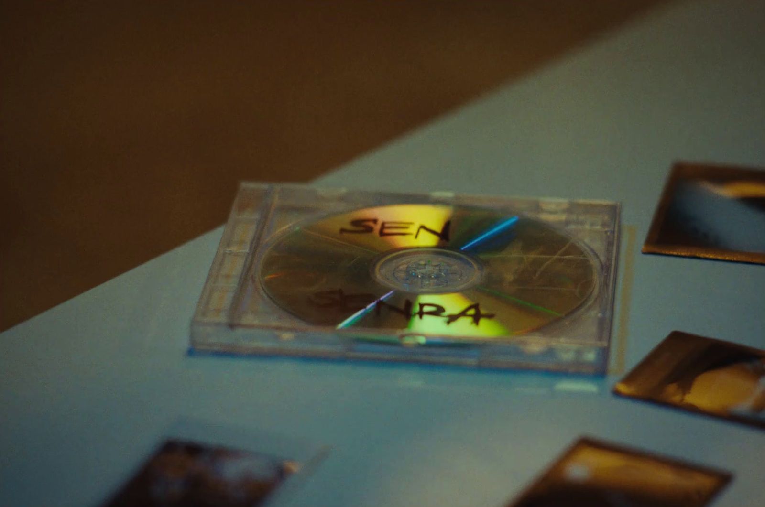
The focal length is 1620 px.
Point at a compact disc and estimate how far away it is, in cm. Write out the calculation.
Pixel: (429, 271)
Edge pixels: (262, 268), (596, 275)
Apparent size = √((596 - 262)² + (275 - 268)²) = 334 px
Actual size ≈ 11.8 cm
Distance from the camera = focal length · actual size / apparent size = 1620 · 11.8 / 334 = 57.2 cm
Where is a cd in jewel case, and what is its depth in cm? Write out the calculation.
Pixel: (411, 277)
Edge pixels: (210, 275), (614, 284)
Apparent size = √((614 - 210)² + (284 - 275)²) = 404 px
Actual size ≈ 14.1 cm
Distance from the camera = focal length · actual size / apparent size = 1620 · 14.1 / 404 = 56.5 cm
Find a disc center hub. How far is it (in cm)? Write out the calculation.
Pixel: (428, 271)
Edge pixels: (373, 269), (482, 271)
Apparent size = √((482 - 373)² + (271 - 269)²) = 109 px
Actual size ≈ 3.9 cm
Distance from the camera = focal length · actual size / apparent size = 1620 · 3.9 / 109 = 58.0 cm
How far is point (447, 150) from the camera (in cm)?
71.7
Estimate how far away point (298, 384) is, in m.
0.524
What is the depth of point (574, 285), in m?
0.560
